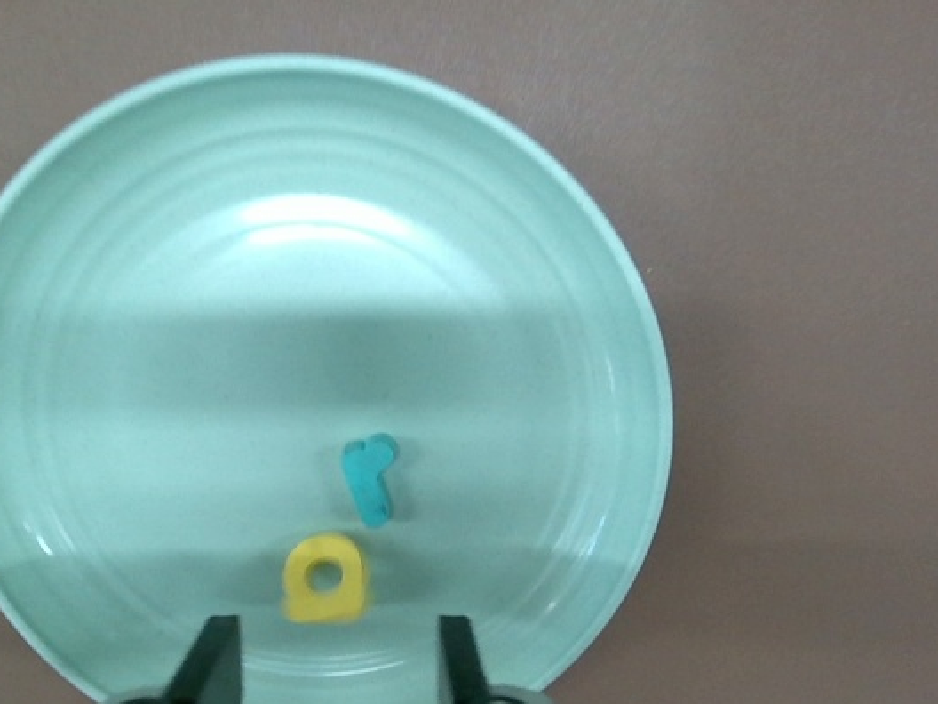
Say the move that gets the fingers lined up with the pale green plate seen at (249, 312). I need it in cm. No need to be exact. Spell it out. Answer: Left: three centimetres / up: eight centimetres
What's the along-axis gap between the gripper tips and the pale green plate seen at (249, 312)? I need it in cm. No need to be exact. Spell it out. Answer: Four centimetres
